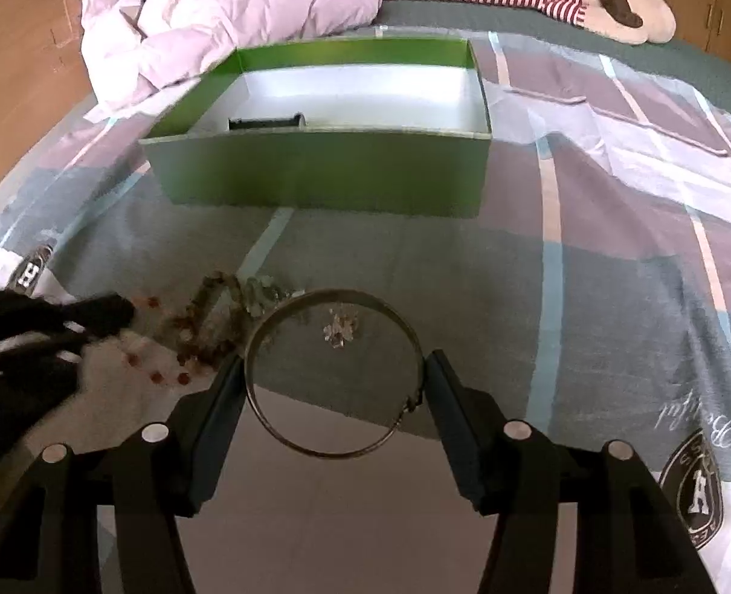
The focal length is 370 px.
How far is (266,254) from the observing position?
26.1cm

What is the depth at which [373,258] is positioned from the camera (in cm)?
25.2

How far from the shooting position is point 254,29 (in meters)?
0.447

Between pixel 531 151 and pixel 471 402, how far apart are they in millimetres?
300

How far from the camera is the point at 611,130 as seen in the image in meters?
0.326

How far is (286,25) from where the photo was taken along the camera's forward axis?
464 mm

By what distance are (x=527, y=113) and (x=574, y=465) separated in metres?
0.355

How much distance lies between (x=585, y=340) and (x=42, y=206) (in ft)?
1.911

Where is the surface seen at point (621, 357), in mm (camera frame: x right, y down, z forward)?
(163, 42, 193)

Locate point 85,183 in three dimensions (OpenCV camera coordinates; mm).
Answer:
(-343, -133, 346)

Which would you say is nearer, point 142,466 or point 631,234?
point 142,466

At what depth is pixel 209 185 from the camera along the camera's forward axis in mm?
278

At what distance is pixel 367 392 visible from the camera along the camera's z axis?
20.1 centimetres

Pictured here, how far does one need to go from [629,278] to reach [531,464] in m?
0.226

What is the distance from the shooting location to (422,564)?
0.147 metres

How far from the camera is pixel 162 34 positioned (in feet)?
1.357

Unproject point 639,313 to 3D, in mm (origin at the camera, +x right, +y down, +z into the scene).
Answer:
(190, 16, 206)

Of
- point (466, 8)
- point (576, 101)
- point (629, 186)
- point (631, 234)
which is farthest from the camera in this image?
point (466, 8)

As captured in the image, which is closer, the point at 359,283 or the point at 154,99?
the point at 359,283

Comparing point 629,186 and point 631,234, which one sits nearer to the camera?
point 631,234

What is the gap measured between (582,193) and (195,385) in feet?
1.058

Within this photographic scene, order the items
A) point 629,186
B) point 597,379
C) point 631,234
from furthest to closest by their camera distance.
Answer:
point 629,186
point 631,234
point 597,379

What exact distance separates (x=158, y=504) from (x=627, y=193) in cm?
36.9
